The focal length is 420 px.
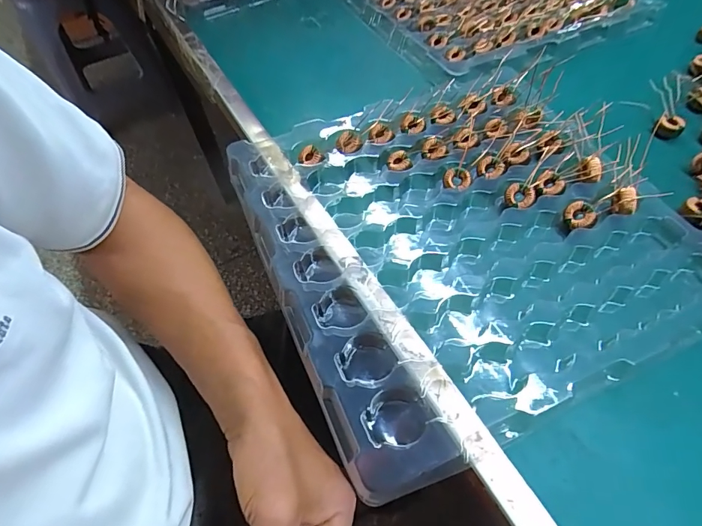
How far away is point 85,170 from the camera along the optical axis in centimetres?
27.5

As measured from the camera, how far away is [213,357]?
0.307 m

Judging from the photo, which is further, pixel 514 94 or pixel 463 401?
pixel 514 94

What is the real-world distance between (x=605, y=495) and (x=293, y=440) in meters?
0.180

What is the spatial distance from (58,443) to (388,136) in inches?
12.29

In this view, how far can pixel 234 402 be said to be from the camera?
0.954ft

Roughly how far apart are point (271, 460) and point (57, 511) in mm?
112

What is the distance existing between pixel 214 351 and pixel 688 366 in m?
0.309

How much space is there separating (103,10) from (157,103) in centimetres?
31.1

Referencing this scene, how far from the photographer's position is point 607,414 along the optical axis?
24.1cm

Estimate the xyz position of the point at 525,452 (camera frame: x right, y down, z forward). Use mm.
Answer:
(95, 104, 228)

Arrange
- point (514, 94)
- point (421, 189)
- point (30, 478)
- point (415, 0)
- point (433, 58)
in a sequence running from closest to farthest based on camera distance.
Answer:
point (30, 478) → point (421, 189) → point (514, 94) → point (433, 58) → point (415, 0)

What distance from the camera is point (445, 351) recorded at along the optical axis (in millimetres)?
261

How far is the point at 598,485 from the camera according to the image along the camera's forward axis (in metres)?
0.224

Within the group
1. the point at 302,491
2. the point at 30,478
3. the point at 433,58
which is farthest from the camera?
the point at 433,58

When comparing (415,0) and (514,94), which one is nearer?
(514,94)

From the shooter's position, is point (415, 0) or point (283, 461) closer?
point (283, 461)

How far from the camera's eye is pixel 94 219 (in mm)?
292

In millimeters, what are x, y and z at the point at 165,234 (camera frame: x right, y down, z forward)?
(-157, -24, 353)

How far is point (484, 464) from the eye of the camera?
0.736 ft

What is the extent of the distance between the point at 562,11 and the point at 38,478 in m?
0.622

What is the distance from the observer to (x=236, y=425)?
0.941ft

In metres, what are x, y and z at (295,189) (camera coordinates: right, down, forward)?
(-0.047, -0.061, 0.349)
